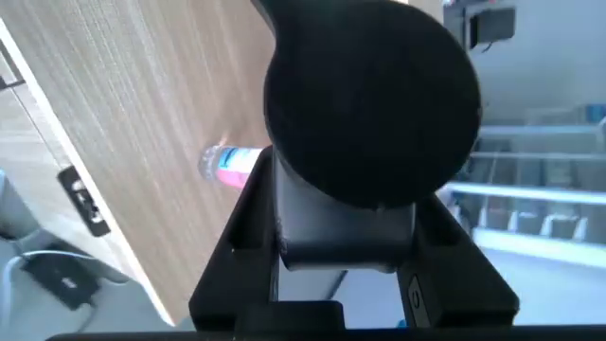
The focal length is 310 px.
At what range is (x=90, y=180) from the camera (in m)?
0.34

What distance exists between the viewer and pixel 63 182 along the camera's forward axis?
0.39 meters

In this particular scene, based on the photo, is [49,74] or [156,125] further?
[156,125]

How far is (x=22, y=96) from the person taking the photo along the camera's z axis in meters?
0.35

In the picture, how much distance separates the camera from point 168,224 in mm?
420

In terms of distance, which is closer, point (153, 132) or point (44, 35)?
point (44, 35)

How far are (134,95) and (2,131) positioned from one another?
0.971 feet

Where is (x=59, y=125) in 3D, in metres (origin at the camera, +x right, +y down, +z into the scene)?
(-0.252, -0.045, 0.315)

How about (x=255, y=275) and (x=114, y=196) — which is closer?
(x=255, y=275)

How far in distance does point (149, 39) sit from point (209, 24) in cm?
10.5

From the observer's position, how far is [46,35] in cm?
30.3

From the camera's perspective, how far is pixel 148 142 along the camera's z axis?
0.39 metres

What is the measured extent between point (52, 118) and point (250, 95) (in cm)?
28.8

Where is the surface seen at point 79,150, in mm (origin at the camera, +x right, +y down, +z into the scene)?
(-243, -20, 331)

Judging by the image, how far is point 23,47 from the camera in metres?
0.29

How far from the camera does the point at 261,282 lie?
74mm

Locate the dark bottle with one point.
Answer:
(368, 95)

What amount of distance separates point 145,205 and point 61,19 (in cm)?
22.0
